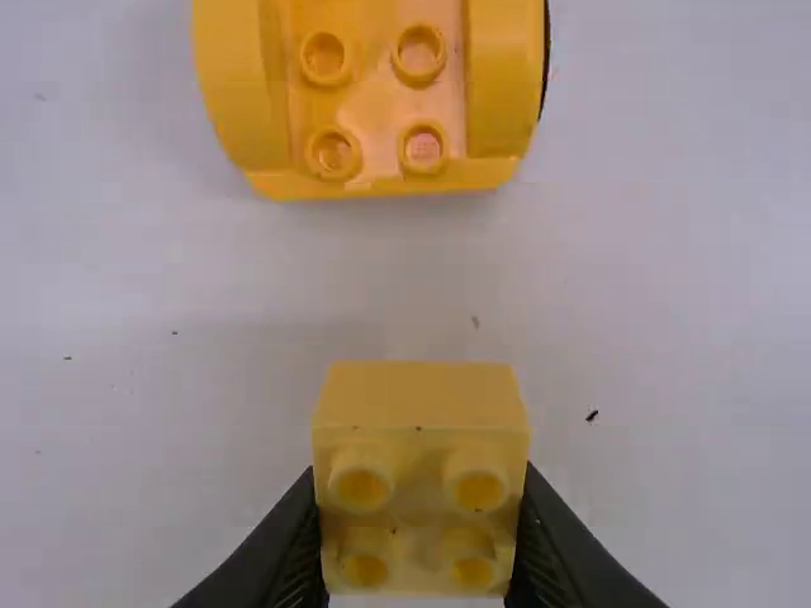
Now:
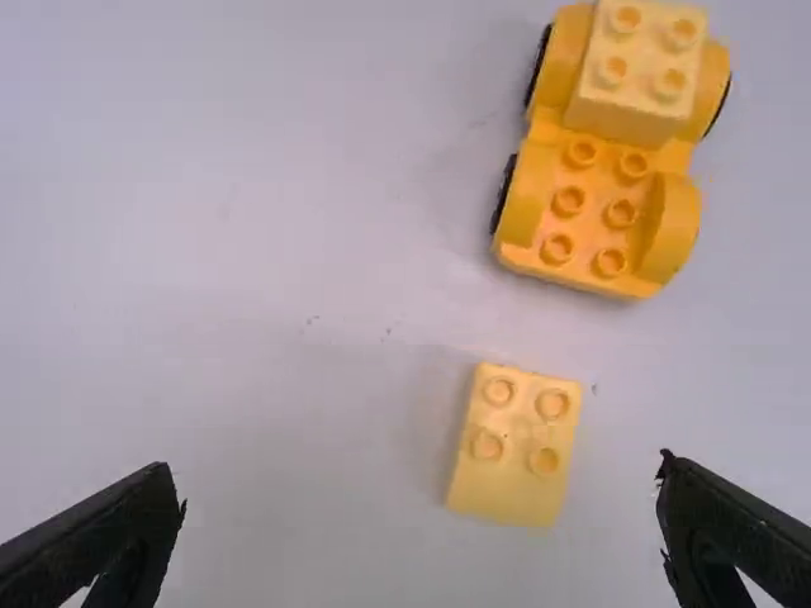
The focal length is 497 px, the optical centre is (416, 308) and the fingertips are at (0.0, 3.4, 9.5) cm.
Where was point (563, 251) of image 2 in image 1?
[344, 154]
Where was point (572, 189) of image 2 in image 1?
[320, 39]
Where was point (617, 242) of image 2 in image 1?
[427, 107]
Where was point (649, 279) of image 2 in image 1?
[493, 152]
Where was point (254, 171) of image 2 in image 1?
out of view
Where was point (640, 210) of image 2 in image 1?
[452, 34]
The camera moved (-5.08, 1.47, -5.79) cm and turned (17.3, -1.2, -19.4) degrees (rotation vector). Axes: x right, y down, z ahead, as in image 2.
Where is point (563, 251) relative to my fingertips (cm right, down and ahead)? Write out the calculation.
Same point in image 1: (344, 154)
Lens distortion: small
With the camera's turn undone = (344, 154) rotated by (-17.3, 1.2, 19.4) degrees = (386, 294)
Parallax in x = 386 - 563 = -177 px
Pixels from centre = 386 - 416 = -30 px
Depth = (focal length * move right - pixels from centre * move ahead) / parallax = (497 * (-5.08) - (-30) * (-5.79)) / (-177) = (-2524.76 - 173.7) / (-177) = -2698.46 / (-177) = 15.2 cm
Right of the camera = (x - centre x) * depth / focal length = (563 - 416) * 15.2 / 497 = 4.5 cm
Down from the camera = (y - centre y) * depth / focal length = (251 - 308) * 15.2 / 497 = -1.7 cm
From the fingertips = (right, down, depth) - fingertips = (4.5, -1.7, 15.2) - (0.0, 3.4, 9.5) = (4.5, -5.1, 5.7) cm
If I closed now, would that point be between the fingertips? no
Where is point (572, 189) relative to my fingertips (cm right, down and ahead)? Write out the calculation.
Same point in image 1: (320, 39)
Lens distortion: small
With the camera's turn undone = (320, 39) rotated by (-17.3, 1.2, 19.4) degrees = (401, 196)
Parallax in x = 401 - 572 = -171 px
Pixels from centre = 401 - 416 = -15 px
Depth = (focal length * move right - pixels from centre * move ahead) / parallax = (497 * (-5.08) - (-15) * (-5.79)) / (-171) = (-2524.76 - 86.85) / (-171) = -2611.61 / (-171) = 15.3 cm
Right of the camera = (x - centre x) * depth / focal length = (572 - 416) * 15.3 / 497 = 4.8 cm
Down from the camera = (y - centre y) * depth / focal length = (189 - 308) * 15.3 / 497 = -3.7 cm
From the fingertips = (right, down, depth) - fingertips = (4.8, -3.7, 15.3) - (0.0, 3.4, 9.5) = (4.8, -7.1, 5.8) cm
If I closed now, would that point be between the fingertips? no
